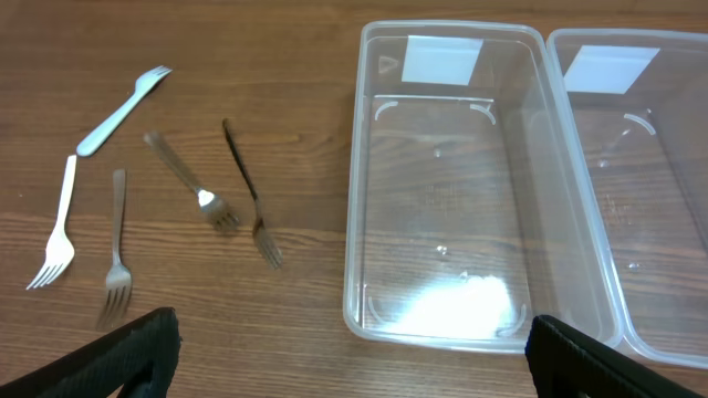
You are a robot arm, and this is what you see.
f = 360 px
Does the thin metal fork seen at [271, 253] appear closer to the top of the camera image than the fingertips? Yes.
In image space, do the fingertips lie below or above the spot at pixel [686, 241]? The fingertips appear below the spot at pixel [686, 241] in the photo.
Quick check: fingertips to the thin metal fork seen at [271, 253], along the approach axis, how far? Something like 22.8 cm.
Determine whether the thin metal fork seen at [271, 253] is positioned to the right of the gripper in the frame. no
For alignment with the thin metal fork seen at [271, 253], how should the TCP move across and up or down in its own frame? Go 8.3 cm to the left and 13.4 cm down.
